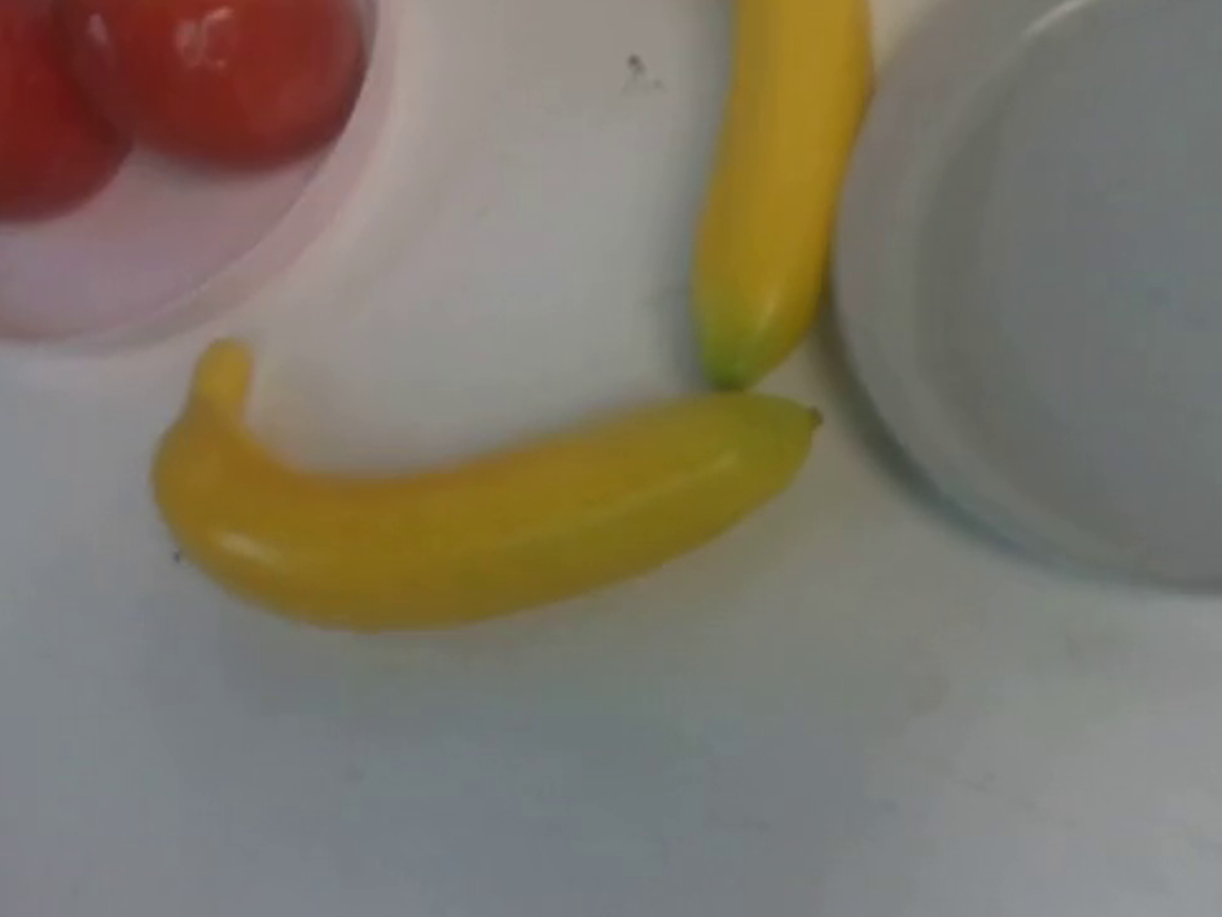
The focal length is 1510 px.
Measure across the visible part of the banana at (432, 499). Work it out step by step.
Physical span ≈ 14.6 cm
Opposite edges: (153, 472), (725, 529)
Span in pixels = √((725 - 153)² + (529 - 472)²) = 575 px
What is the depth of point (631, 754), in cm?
34.9
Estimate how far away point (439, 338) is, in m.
0.401
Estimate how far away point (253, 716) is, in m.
0.378
